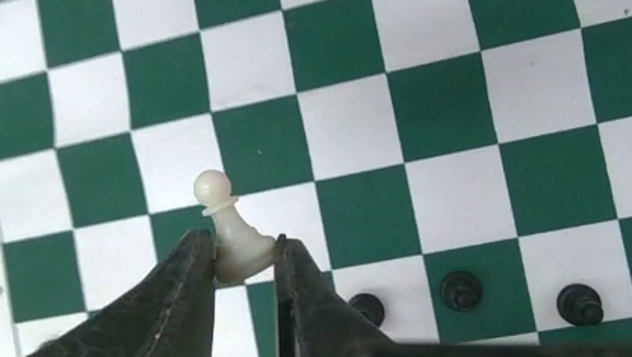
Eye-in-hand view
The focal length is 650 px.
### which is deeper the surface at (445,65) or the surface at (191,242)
surface at (445,65)

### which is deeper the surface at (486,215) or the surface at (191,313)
surface at (486,215)

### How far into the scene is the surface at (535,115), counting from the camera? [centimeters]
25.8

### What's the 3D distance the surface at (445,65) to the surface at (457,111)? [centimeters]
1.9

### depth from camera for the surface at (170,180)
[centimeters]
27.8

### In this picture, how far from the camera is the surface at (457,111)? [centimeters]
26.2

